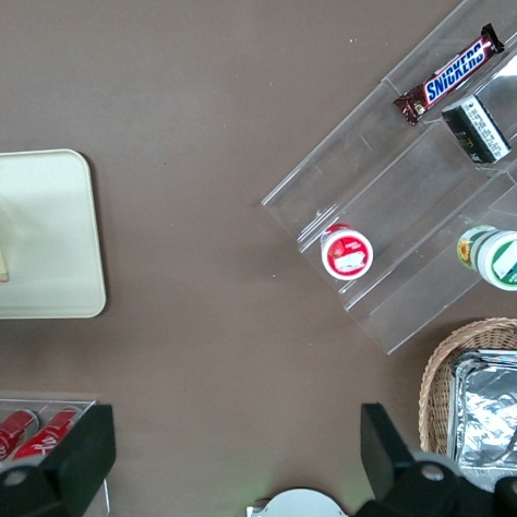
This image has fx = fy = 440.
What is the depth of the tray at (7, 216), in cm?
65.5
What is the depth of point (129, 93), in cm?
57.7
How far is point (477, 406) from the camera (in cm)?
55.6
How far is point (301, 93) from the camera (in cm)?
56.0
